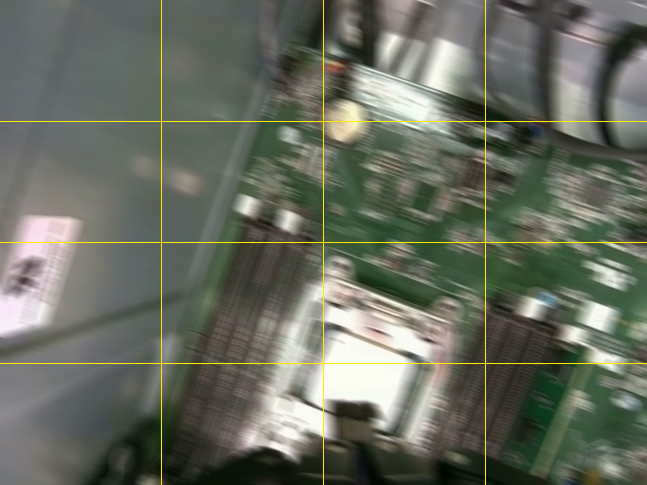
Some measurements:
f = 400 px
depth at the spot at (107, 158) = 10.5 cm
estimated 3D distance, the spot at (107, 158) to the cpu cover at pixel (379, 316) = 13.2 cm
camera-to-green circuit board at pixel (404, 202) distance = 19.4 cm
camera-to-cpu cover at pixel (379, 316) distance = 19.1 cm
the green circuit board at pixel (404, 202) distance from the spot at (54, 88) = 14.8 cm
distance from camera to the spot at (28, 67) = 7.4 cm
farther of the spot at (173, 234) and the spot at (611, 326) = the spot at (611, 326)
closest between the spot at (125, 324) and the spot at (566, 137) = the spot at (125, 324)
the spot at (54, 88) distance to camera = 8.1 cm
